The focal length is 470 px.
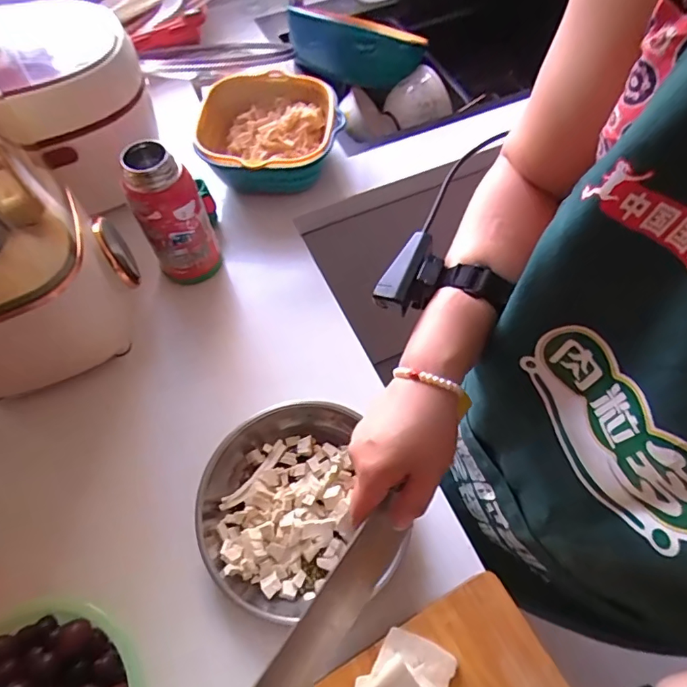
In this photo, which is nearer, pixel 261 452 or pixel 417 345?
pixel 417 345

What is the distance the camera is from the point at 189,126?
1.052m

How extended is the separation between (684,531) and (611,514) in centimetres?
5.1

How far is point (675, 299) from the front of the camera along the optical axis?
247 mm

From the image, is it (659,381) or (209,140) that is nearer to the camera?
(659,381)

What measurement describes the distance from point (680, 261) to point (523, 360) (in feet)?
0.433

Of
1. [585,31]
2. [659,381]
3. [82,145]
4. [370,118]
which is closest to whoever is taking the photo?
[659,381]

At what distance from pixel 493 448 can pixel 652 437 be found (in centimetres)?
17.9

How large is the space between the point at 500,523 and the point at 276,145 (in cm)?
62.3

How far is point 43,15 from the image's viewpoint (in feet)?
2.181

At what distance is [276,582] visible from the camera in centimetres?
45.9

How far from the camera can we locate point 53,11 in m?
0.666

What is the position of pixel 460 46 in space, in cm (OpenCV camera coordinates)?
(28.5, -72.3, 116.2)

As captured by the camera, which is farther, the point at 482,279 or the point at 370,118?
the point at 370,118

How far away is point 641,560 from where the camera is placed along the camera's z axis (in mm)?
313

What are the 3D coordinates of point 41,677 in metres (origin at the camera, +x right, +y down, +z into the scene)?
(-0.246, 0.272, 0.382)

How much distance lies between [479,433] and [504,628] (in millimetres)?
181

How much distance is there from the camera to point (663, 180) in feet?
0.745

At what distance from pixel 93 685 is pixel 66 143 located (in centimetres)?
56.9

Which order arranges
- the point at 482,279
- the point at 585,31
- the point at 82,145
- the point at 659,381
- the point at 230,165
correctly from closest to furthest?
the point at 659,381
the point at 585,31
the point at 482,279
the point at 82,145
the point at 230,165

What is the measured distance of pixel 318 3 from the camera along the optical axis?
1038mm

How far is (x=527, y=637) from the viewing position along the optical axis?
1.427 feet

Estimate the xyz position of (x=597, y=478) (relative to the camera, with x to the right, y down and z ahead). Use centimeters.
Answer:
(17.8, 9.5, 33.1)
